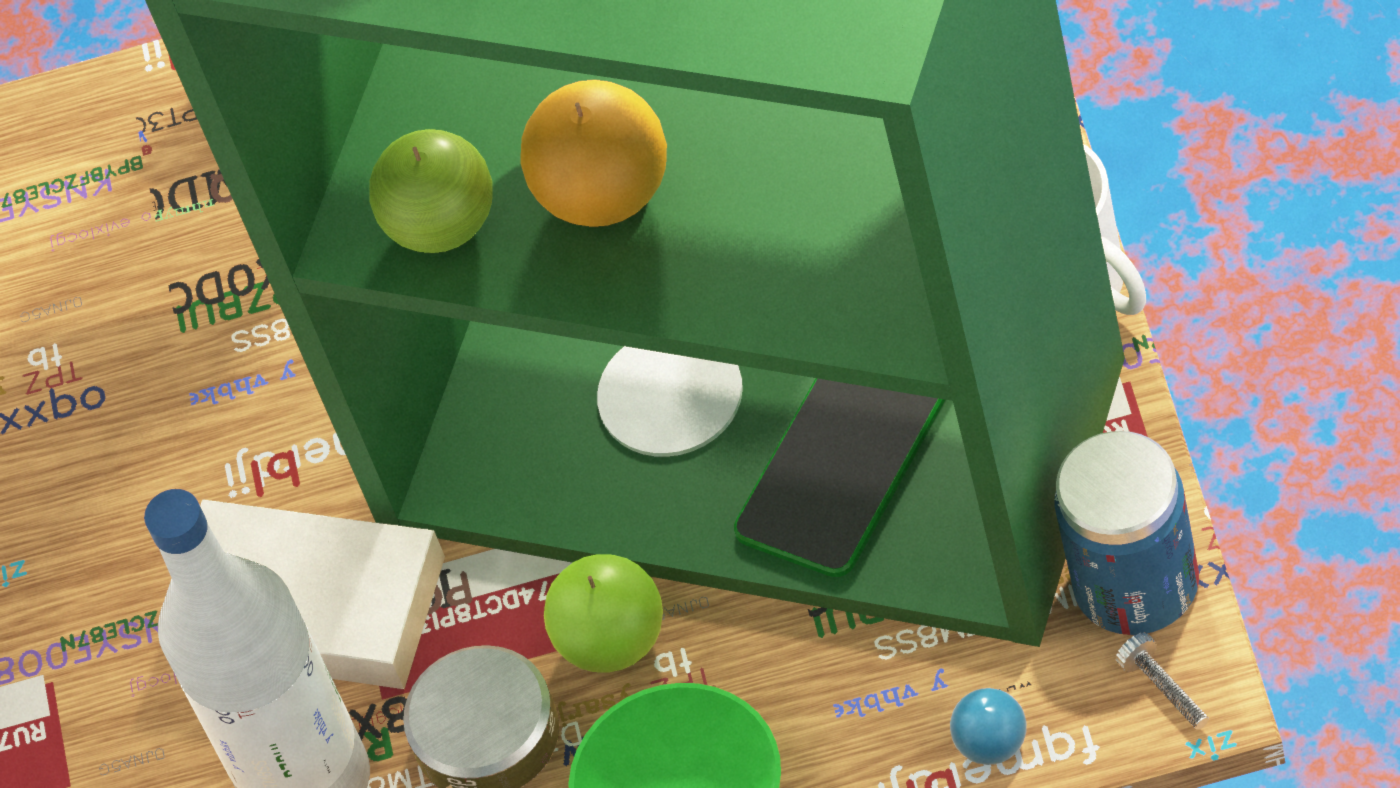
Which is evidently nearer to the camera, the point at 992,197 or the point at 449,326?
the point at 992,197

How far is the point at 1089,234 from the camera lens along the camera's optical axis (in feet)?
9.551

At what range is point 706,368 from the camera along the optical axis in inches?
120.90

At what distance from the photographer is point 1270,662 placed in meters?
3.922

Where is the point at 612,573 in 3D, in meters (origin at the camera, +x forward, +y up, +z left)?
(2.960, -0.102, 0.050)

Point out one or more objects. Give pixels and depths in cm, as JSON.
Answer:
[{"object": "bottle", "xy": [249, 661], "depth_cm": 281.5}, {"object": "bolt", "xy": [1143, 660], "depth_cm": 292.3}]

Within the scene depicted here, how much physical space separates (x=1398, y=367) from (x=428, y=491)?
47.32 inches

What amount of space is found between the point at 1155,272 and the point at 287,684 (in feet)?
4.673

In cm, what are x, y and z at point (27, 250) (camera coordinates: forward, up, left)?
(322.6, 8.9, 41.5)

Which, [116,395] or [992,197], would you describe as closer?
[992,197]

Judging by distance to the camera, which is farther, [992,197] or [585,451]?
[585,451]

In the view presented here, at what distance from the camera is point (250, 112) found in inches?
108.04

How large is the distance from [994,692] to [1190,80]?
1394mm

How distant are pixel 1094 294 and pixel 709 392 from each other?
252mm

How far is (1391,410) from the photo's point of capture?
13.185 feet

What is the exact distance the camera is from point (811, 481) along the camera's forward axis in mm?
3013

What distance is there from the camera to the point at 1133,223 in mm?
4149

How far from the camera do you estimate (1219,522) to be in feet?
13.100
